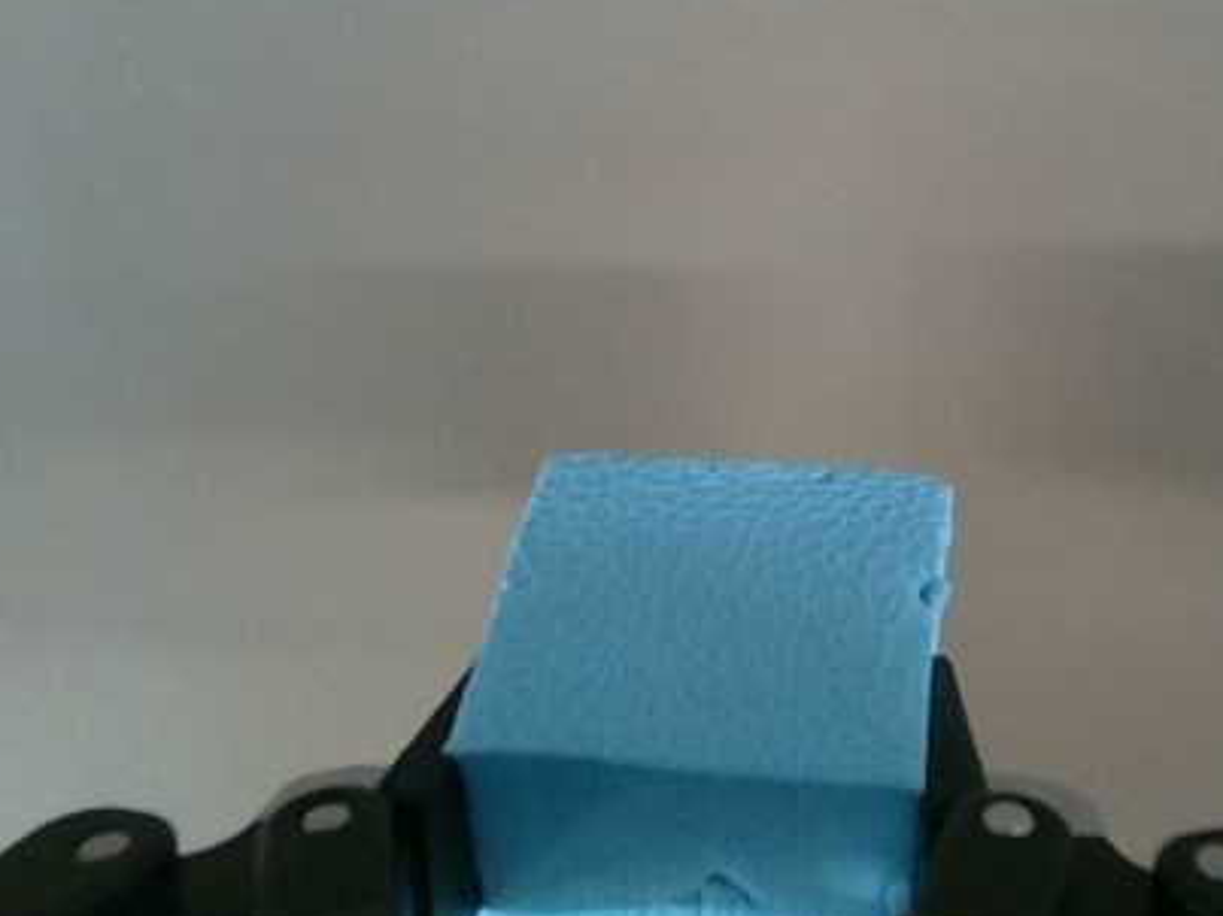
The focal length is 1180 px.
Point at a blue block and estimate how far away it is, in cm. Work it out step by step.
Location: (690, 741)
Opposite edges: (453, 738), (923, 762)
Size in pixels = √((923 − 453)² + (762 − 738)²) = 471 px
True size ≈ 5.1 cm
Distance = focal length × true size ÷ size in pixels = 1180 × 5.1 ÷ 471 = 12.8 cm
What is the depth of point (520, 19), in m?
0.28
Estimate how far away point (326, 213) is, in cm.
31.2
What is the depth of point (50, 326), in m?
0.34
